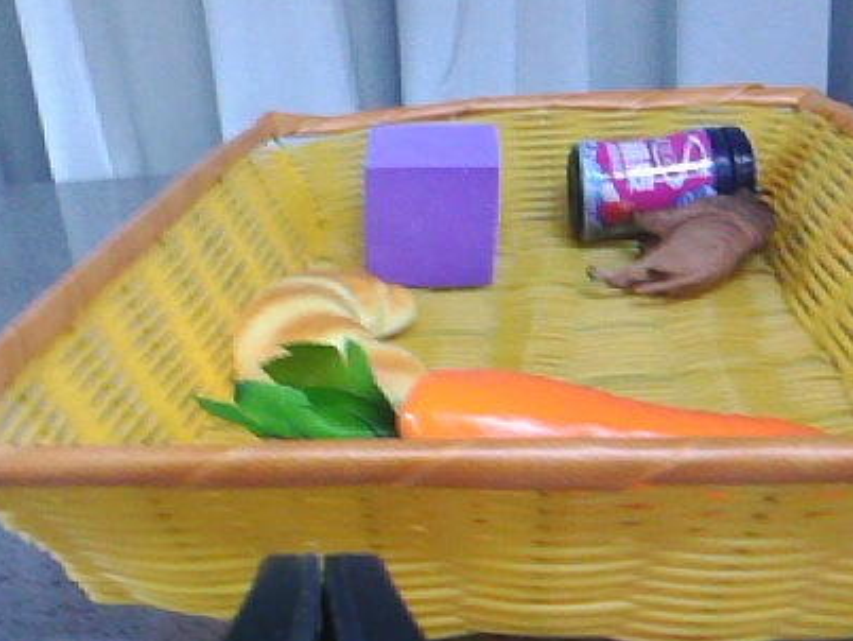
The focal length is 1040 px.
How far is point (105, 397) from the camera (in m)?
0.32
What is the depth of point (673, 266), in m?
0.43
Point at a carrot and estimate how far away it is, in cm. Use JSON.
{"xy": [450, 402], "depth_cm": 29.6}
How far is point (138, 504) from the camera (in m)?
0.23
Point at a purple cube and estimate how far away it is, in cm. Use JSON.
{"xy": [433, 172], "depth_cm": 45.3}
